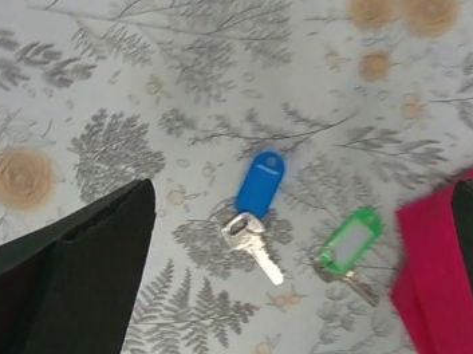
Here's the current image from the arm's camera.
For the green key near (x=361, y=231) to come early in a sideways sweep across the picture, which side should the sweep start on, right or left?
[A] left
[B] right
[B]
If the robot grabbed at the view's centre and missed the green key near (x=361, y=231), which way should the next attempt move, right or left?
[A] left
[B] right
[B]
